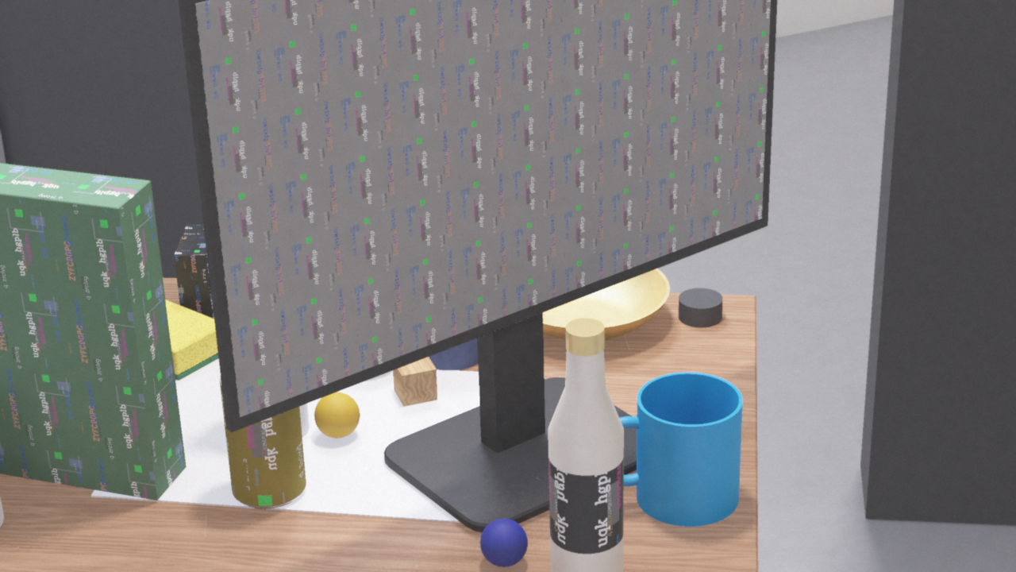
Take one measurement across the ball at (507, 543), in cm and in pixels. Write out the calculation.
Real span ≈ 3.9 cm
Opposite edges: (480, 543), (527, 543)
Apparent span = 527 − 480 = 47 px
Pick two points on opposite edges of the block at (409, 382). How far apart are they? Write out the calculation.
Real span ≈ 4.1 cm
Opposite edges: (394, 386), (436, 377)
Apparent span = √((436 − 394)² + (386 − 377)²) = 43 px
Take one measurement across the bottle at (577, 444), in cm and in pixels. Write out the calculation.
Real span ≈ 5.9 cm
Opposite edges: (548, 444), (623, 444)
Apparent span = 623 − 548 = 75 px
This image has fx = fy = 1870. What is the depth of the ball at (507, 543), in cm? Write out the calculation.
Distance = focal length × real span ÷ apparent span = 1870 × 3.9 ÷ 47 = 155.2 cm
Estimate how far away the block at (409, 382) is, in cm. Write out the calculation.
Distance = focal length × real span ÷ apparent span = 1870 × 4.1 ÷ 43 = 178.3 cm
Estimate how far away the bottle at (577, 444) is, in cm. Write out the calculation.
Distance = focal length × real span ÷ apparent span = 1870 × 5.9 ÷ 75 = 147.1 cm
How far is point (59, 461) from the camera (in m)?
1.67
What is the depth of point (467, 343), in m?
1.84
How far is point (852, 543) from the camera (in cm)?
294.7
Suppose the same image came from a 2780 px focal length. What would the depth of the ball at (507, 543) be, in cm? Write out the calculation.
Distance = focal length × real span ÷ apparent span = 2780 × 3.9 ÷ 47 = 230.7 cm
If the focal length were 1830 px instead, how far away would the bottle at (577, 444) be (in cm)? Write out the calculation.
Distance = focal length × real span ÷ apparent span = 1830 × 5.9 ÷ 75 = 144.0 cm
